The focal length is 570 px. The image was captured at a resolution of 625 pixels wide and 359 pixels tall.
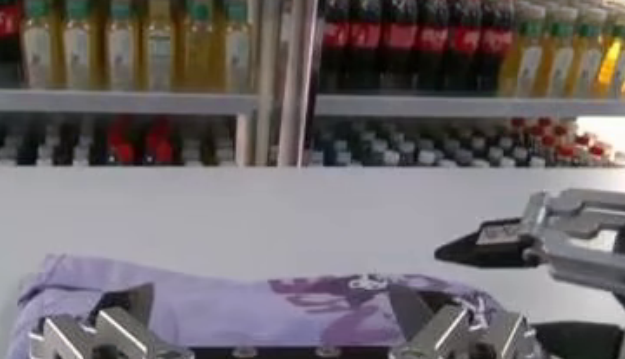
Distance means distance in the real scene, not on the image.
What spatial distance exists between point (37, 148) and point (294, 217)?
847 millimetres

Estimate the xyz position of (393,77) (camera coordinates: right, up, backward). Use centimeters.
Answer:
(16.0, 20.9, -118.9)

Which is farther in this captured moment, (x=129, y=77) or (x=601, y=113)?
(x=601, y=113)

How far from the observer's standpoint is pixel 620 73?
4.348 feet

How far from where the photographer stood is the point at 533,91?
1.294m

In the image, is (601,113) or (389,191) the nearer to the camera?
(389,191)

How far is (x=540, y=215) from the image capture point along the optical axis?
0.264m

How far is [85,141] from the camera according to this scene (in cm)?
116.4

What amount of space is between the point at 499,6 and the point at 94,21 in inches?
31.24

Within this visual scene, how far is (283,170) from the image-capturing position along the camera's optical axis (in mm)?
584

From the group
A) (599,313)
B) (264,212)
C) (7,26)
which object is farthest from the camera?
(7,26)

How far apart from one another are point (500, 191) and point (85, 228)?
40.5cm

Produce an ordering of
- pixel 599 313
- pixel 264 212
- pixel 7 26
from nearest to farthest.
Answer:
pixel 599 313, pixel 264 212, pixel 7 26

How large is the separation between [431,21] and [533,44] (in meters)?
0.234

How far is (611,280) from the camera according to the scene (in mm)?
250

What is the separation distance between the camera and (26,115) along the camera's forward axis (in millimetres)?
1220

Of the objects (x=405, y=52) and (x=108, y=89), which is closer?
(x=108, y=89)

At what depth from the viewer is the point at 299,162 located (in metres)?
1.074

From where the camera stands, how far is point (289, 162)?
1.068 metres

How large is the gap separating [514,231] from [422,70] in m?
0.969

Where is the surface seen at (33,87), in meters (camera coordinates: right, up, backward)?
(-0.508, 0.167, -0.983)

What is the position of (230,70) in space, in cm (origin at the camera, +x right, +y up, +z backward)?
(-15.8, 20.8, -107.3)

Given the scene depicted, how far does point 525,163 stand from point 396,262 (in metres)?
1.015
